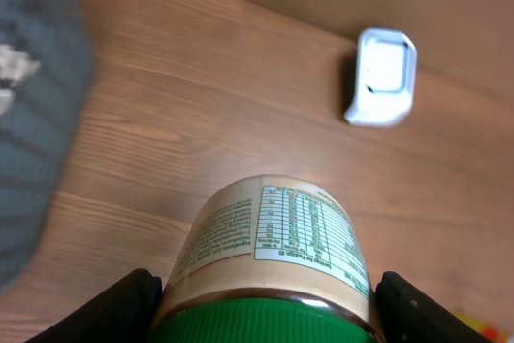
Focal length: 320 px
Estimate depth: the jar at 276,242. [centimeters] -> That's 7.9 centimeters.
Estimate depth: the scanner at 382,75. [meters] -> Approximately 0.475 meters.
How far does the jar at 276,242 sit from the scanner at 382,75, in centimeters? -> The distance is about 46.5 centimeters.
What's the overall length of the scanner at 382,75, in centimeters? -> Looks like 14.7 centimeters.
